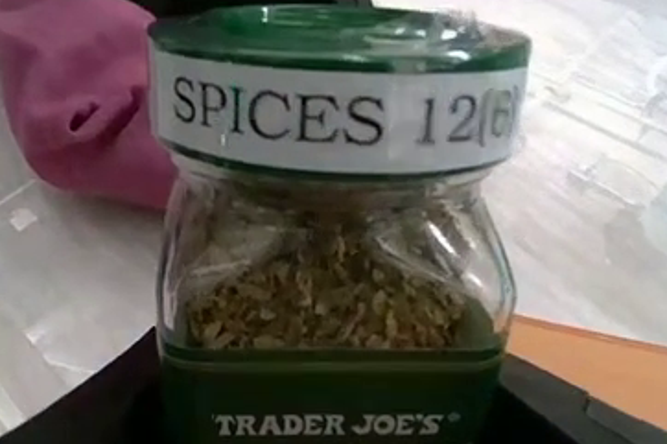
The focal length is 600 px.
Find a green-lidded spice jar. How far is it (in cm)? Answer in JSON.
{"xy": [336, 109], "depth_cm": 5.9}
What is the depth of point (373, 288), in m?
0.067
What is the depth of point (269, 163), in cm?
6.3
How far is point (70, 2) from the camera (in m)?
0.227
